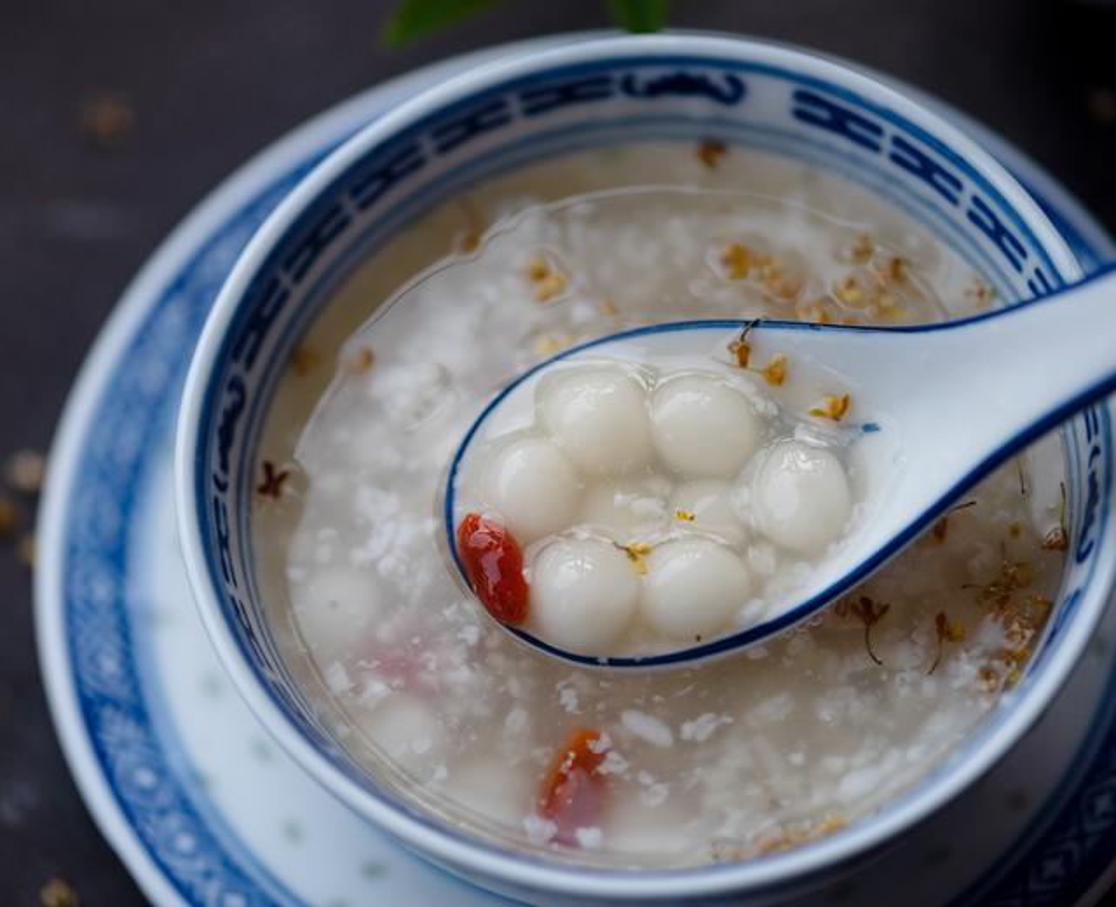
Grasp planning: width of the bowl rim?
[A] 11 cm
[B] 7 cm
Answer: [A] 11 cm
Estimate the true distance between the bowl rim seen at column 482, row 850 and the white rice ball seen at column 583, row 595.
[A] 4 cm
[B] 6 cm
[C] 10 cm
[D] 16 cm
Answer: [A] 4 cm
